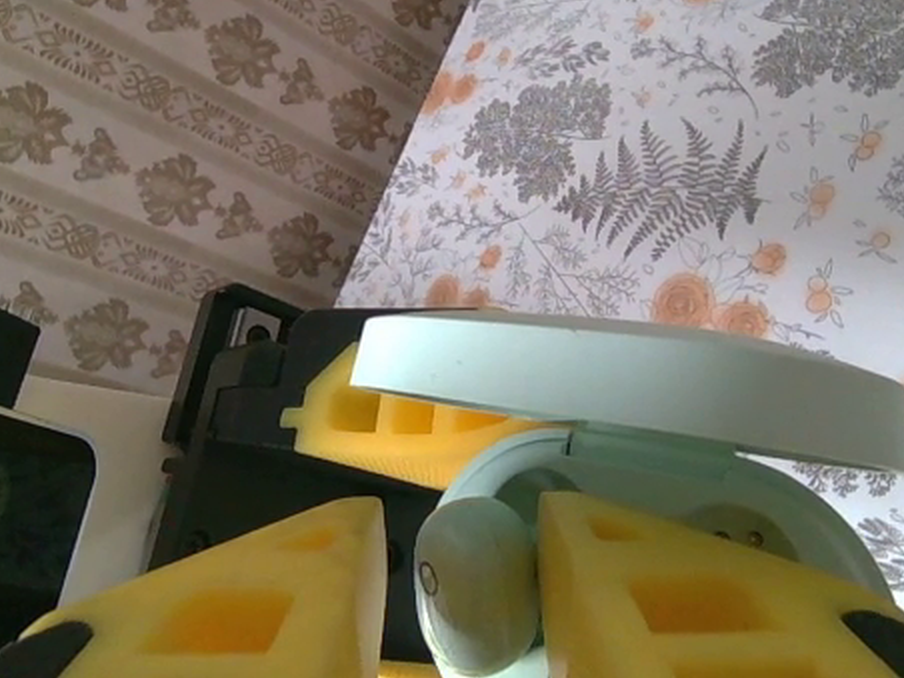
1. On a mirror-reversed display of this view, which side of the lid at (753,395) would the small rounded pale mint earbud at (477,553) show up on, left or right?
right
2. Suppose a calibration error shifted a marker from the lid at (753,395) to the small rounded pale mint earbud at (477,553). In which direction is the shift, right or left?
left
